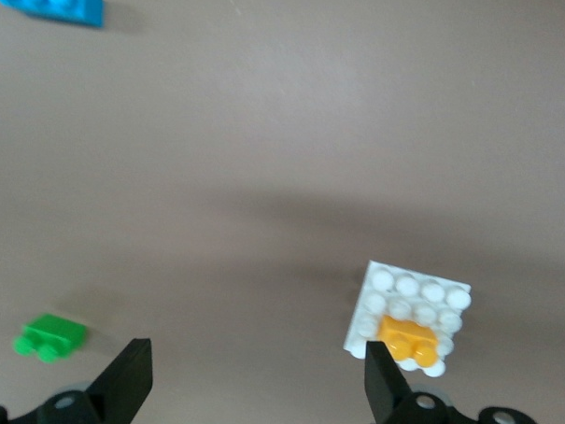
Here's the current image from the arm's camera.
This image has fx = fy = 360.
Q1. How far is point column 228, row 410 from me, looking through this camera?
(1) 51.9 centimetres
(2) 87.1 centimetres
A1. (1) 51.9 centimetres

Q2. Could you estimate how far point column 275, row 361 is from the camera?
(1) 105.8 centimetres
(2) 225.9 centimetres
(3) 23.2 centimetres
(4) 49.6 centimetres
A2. (4) 49.6 centimetres

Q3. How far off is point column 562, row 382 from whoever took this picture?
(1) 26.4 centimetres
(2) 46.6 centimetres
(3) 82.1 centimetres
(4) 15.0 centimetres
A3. (2) 46.6 centimetres

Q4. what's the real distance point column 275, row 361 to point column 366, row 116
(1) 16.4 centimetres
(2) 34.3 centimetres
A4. (2) 34.3 centimetres

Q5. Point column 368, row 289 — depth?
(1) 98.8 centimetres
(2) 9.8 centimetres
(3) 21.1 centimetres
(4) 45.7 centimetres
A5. (4) 45.7 centimetres

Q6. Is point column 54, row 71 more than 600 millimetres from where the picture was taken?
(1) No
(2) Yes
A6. (1) No

